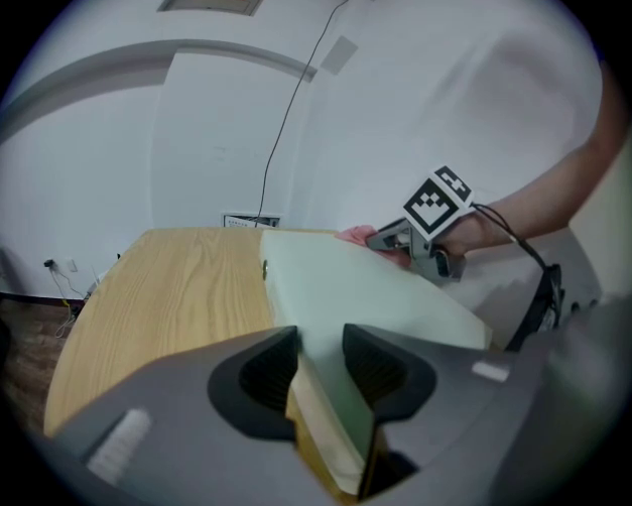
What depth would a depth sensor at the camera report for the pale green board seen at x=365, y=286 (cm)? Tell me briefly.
Measured from the camera, the pale green board seen at x=365, y=286 is 15.0 centimetres away.
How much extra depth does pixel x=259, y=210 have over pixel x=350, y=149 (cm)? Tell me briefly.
Pixel x=259, y=210 is farther from the camera than pixel x=350, y=149 by 22.6 centimetres.
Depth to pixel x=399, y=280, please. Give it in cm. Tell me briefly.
Relative to the camera, pixel x=399, y=280 sits at a depth of 16.9 centimetres.
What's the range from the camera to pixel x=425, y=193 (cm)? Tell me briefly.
Pixel x=425, y=193 has a depth from the camera of 15.1 centimetres.
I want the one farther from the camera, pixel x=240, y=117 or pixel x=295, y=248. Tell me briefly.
Looking at pixel x=240, y=117 and pixel x=295, y=248, the one further back is pixel x=240, y=117.
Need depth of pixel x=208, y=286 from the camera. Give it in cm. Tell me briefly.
From where the picture was taken, pixel x=208, y=286 is about 18.9 centimetres away.
